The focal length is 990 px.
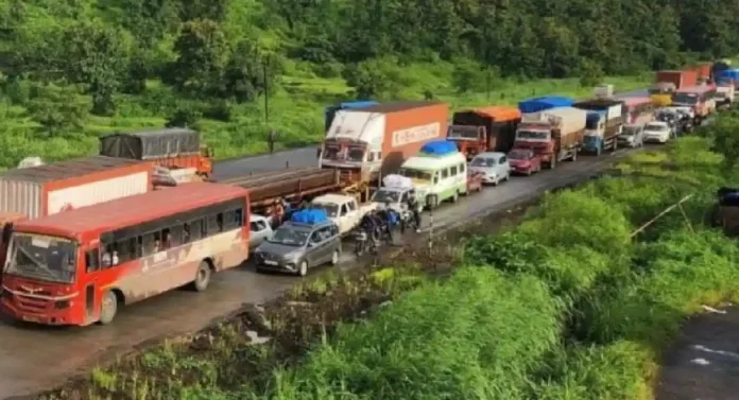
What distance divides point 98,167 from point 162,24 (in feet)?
150

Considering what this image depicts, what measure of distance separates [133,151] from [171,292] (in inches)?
514

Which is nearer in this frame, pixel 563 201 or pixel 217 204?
pixel 217 204

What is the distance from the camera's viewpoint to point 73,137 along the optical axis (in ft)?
139

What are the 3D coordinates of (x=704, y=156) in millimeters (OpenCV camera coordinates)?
(13483, -1752, 39688)

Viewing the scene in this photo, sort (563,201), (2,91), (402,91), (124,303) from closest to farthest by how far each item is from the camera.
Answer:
(124,303) → (563,201) → (2,91) → (402,91)

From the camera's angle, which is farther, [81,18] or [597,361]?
[81,18]

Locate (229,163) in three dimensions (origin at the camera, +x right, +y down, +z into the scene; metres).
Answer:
(-5.85, -1.51, 41.28)

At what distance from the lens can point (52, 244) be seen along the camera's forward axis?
17.6m

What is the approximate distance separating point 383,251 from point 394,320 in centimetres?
1059

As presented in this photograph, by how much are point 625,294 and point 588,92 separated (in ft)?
191

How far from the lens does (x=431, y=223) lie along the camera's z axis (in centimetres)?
2833

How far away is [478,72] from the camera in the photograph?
77.6m

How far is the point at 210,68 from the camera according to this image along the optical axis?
55.3 m

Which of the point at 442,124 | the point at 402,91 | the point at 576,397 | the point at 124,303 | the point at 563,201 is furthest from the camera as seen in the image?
the point at 402,91

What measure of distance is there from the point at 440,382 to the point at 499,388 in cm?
100

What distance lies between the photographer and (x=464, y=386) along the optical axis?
498 inches

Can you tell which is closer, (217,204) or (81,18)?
(217,204)

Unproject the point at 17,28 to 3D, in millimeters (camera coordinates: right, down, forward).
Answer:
(-21217, -10369, 59438)

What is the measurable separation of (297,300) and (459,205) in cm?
1328

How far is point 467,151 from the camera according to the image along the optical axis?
39344 millimetres

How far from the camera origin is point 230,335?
17844mm

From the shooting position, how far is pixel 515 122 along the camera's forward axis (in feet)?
140
